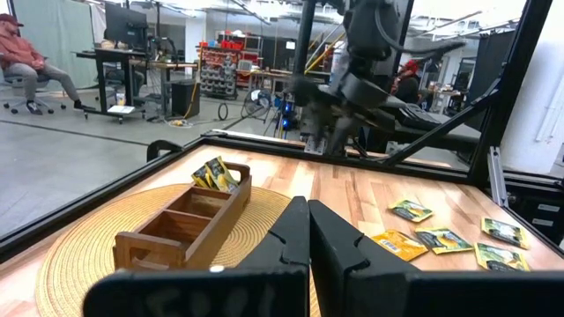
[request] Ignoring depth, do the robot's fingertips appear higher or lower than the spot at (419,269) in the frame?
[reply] The robot's fingertips are higher in the frame.
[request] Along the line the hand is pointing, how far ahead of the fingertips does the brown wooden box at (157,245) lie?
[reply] That'd be 13.5 cm.
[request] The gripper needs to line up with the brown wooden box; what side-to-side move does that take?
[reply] Probably 13.4 cm left.
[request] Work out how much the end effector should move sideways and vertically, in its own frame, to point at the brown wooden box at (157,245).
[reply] Go 13.4 cm left and 11.6 cm down.
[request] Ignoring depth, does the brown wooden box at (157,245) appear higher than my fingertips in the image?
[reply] No.
